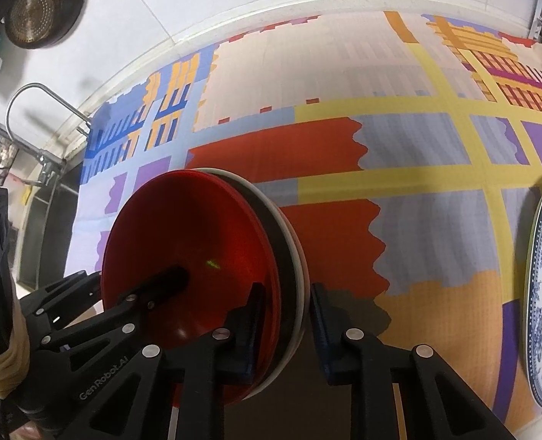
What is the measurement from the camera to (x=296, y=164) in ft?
0.635

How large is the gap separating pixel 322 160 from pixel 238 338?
153 millimetres

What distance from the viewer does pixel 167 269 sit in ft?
0.459

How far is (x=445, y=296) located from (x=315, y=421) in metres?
0.130

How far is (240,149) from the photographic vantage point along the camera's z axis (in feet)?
0.719

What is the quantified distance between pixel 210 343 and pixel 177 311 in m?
0.088

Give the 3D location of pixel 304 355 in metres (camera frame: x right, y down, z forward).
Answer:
(0.022, 0.094, 0.143)

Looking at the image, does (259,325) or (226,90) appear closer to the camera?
(259,325)

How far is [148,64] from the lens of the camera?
1.081 feet

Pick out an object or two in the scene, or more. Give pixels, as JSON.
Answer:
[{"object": "tap", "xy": [51, 159]}, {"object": "strainer", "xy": [34, 13]}]

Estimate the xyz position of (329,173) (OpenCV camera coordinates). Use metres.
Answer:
(0.046, -0.037, 0.181)

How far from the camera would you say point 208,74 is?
29.0 cm

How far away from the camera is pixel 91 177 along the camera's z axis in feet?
1.075

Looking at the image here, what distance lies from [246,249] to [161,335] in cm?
8.3

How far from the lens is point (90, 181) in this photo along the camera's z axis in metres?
0.323

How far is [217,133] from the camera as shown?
23.7 centimetres

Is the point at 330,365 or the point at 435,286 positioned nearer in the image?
the point at 330,365

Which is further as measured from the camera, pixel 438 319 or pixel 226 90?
pixel 226 90
